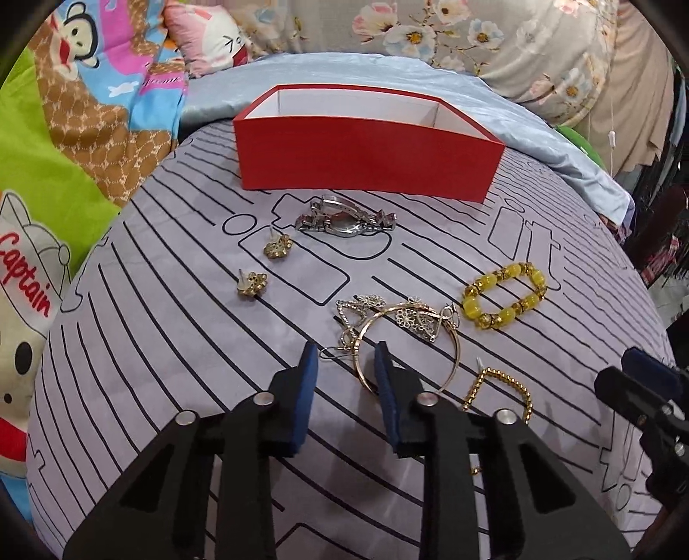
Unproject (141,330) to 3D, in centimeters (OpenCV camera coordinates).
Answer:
(-11.8, 3.0, 12.0)

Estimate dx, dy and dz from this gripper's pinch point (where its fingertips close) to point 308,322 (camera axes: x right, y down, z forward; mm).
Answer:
(-19, -13, 8)

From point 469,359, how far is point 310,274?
0.344 feet

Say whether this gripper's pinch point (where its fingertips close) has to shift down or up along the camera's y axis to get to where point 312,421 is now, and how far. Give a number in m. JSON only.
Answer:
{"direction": "down", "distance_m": 0.028}

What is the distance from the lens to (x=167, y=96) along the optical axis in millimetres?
300

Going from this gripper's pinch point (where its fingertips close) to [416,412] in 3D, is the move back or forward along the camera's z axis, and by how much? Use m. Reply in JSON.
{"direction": "back", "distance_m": 0.057}

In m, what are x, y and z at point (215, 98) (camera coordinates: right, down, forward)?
(-0.215, -0.305, 0.328)

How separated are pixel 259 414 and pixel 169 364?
80mm

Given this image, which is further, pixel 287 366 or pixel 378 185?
pixel 378 185

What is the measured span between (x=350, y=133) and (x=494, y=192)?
0.175 metres

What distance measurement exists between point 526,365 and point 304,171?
0.214m

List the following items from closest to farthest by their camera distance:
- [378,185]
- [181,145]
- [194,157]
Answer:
[378,185] → [194,157] → [181,145]

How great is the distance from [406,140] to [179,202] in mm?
196

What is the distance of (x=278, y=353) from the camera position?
0.412ft

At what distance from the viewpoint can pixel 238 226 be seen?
0.179 meters

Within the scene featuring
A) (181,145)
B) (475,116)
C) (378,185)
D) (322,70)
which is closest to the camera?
(378,185)

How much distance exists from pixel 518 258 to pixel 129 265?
30.2cm

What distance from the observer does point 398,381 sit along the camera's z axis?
0.089 metres

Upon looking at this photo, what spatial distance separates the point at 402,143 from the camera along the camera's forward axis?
18.1 cm

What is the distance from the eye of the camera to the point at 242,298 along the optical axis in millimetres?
143

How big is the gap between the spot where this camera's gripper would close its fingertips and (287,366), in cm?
3.0

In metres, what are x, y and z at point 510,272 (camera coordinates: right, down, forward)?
(0.123, -0.006, 0.169)

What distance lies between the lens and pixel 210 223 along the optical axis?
0.179m

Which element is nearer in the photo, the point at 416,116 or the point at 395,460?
the point at 395,460

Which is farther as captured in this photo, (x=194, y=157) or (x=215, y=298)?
(x=194, y=157)

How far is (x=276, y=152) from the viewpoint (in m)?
0.186

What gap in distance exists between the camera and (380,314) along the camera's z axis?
0.473 ft
